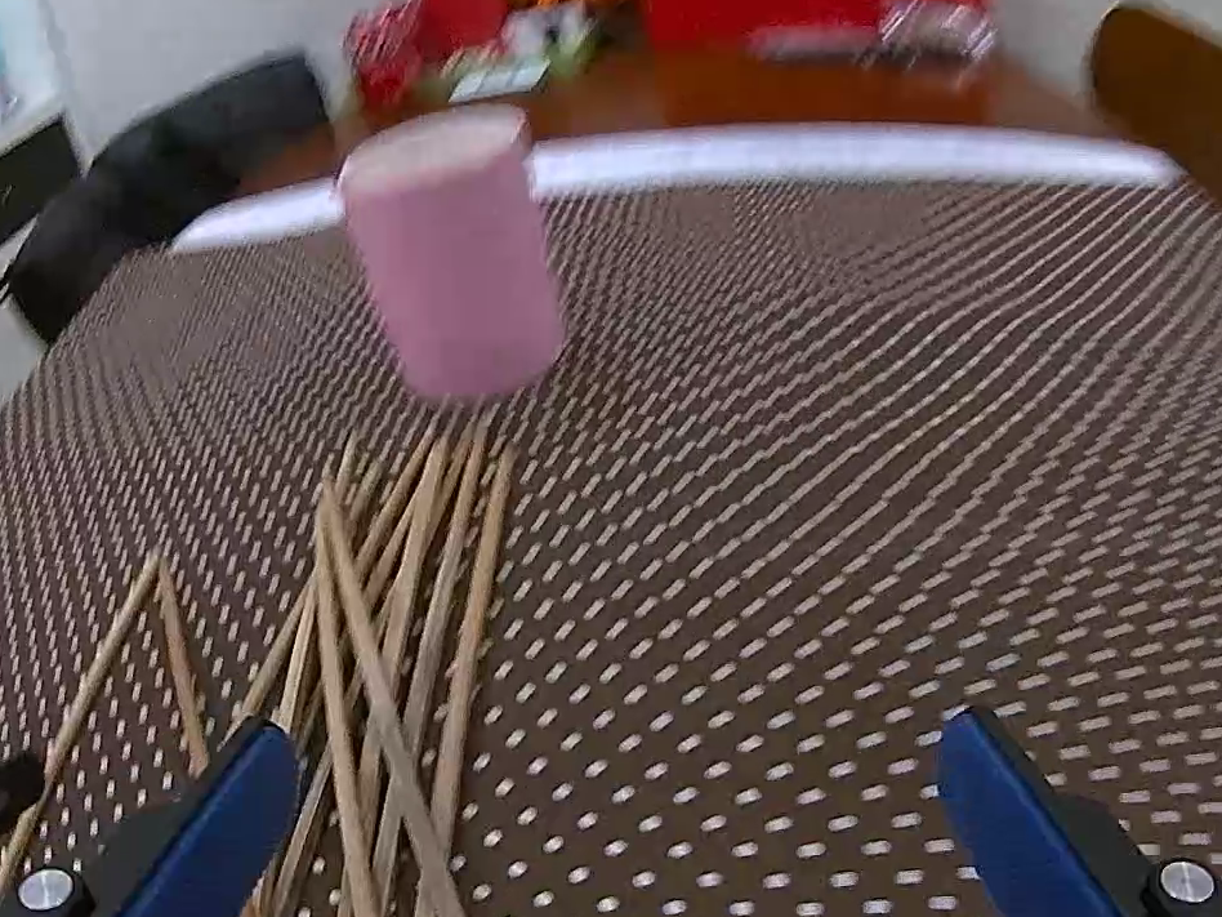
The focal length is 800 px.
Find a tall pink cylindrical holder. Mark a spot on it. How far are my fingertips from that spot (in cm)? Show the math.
Where the fingertips would meet: at (623, 723), depth ≈ 12.9 cm
Tall pink cylindrical holder: at (445, 219), depth ≈ 30.3 cm
Ahead = object depth - fingertip depth = 30.3 - 12.9 = 17.4 cm
Right of the fingertips ≈ -7.0 cm
Down from the fingertips ≈ -15.0 cm
Total distance = √(ahead² + right² + down²) = √(17.4² + (-7.0)² + (-15.0)²) = 24.0 cm
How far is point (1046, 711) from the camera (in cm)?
20.6
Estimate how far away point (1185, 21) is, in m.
0.596
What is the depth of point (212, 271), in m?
0.521
